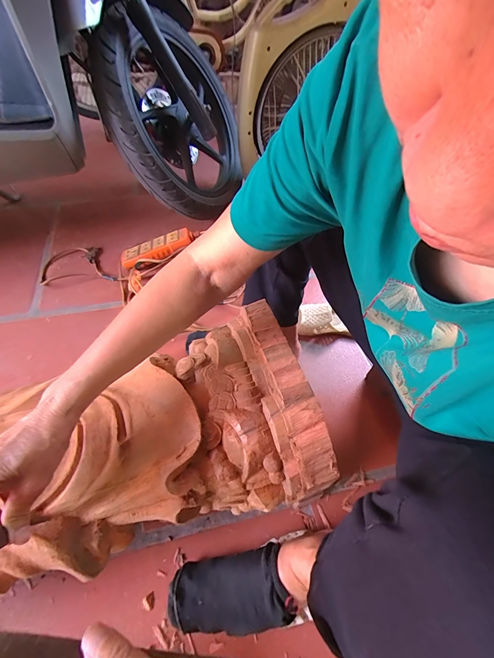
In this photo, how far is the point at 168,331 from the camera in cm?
35.6

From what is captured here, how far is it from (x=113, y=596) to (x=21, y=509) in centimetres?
25.7

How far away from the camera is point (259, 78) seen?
829 mm

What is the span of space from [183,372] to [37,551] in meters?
0.248

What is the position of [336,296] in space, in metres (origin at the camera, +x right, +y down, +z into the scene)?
(0.216, -0.078, 0.755)

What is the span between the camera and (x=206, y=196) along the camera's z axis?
3.073ft

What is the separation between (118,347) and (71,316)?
505mm

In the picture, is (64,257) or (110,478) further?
(64,257)

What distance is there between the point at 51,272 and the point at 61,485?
634mm

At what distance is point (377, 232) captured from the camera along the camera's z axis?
245mm

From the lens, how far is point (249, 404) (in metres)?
0.419

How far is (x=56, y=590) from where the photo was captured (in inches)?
17.62

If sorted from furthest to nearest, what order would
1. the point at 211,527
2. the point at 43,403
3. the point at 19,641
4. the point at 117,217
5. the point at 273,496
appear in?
the point at 117,217
the point at 211,527
the point at 273,496
the point at 43,403
the point at 19,641

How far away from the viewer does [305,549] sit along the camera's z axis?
0.402 metres

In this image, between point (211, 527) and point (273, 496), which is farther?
point (211, 527)

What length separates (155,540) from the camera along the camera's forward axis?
0.485 m

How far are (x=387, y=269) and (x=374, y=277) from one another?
13 mm

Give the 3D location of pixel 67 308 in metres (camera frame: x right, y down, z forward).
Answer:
(-0.433, -0.050, 0.759)

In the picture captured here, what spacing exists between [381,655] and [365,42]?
31.2 centimetres

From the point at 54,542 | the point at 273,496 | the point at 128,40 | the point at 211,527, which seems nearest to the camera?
the point at 54,542

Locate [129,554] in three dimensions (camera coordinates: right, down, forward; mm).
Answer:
(-174, 334, 472)

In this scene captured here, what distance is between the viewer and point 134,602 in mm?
439

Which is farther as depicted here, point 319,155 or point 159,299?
point 159,299
